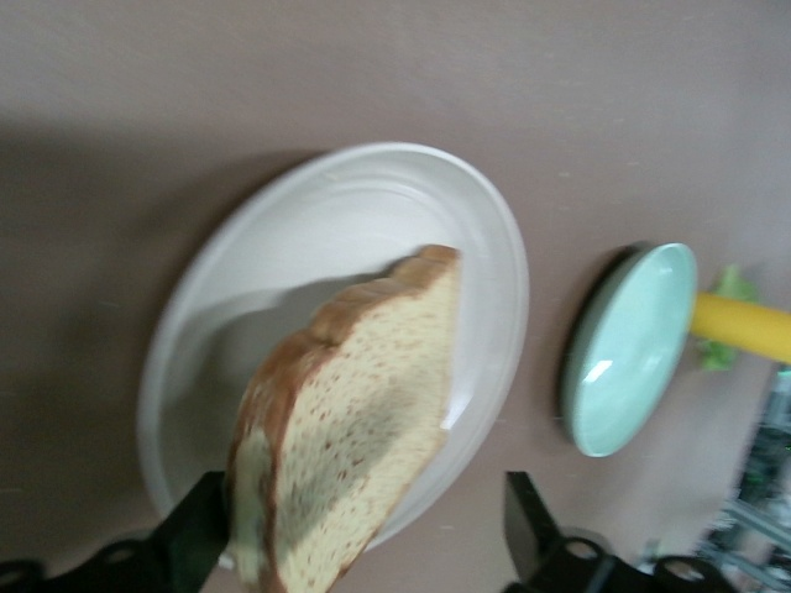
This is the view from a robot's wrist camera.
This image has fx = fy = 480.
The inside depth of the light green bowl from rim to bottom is 0.8 inches.
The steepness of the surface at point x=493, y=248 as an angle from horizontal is 41 degrees.
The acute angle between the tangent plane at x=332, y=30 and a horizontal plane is 0 degrees.
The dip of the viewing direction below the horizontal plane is 46 degrees.
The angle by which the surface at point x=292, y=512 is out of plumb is 70 degrees.
